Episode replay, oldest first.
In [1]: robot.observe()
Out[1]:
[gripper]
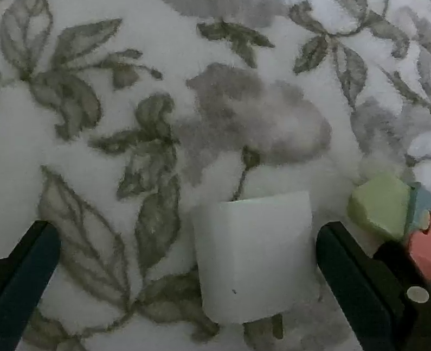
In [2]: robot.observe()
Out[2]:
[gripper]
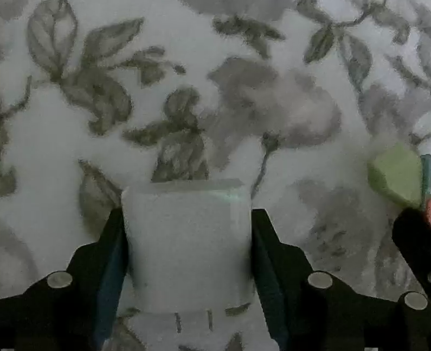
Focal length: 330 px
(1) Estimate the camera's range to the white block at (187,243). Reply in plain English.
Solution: I'd estimate 10.2 cm.
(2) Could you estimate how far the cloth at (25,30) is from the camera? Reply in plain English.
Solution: Looks like 12.6 cm.
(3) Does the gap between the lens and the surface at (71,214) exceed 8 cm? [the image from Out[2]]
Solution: yep
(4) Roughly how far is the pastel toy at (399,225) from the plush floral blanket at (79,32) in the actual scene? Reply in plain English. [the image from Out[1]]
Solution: Around 16.2 cm, point to point.
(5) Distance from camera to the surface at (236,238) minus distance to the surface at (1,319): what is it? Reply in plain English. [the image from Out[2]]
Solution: 3.9 cm, approximately.
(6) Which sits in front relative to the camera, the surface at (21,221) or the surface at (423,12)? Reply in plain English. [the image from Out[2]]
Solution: That's the surface at (21,221).
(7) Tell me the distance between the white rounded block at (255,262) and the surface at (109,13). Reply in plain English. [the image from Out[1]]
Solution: Best guess: 11.9 cm.
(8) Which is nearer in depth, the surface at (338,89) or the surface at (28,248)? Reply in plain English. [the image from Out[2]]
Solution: The surface at (28,248) is the nearer one.
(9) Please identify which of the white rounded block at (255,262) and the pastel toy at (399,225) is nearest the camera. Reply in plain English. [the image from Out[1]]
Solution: Looks like the white rounded block.
